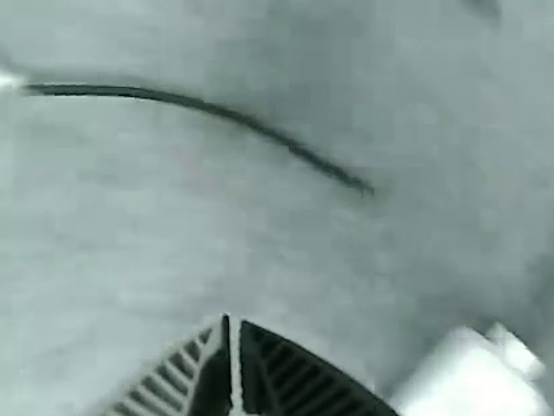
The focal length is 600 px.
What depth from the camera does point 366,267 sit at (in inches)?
8.26

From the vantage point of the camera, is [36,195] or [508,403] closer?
[508,403]

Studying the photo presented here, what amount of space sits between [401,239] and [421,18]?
74 mm

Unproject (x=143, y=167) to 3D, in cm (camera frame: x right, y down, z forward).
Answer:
(-4.8, -1.5, 21.9)

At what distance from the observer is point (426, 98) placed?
0.204 m

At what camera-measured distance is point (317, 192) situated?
0.693 feet

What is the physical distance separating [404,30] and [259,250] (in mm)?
90

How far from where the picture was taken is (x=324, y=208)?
21.1cm

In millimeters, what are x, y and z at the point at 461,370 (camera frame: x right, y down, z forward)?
(60, 52, 191)

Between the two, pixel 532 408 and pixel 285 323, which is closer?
pixel 532 408

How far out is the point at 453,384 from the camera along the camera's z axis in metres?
0.189

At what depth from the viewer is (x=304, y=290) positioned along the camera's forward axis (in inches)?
8.40

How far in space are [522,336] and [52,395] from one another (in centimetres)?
17.3

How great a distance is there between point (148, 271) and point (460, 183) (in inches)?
4.53

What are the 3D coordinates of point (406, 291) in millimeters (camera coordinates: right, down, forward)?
(45, 29, 208)

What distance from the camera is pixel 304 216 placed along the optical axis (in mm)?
212

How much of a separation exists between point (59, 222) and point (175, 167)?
49 mm

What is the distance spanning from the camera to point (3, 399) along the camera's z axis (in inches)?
9.07

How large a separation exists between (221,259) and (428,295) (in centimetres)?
7.4

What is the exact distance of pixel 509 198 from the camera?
202mm

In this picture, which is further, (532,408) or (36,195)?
(36,195)
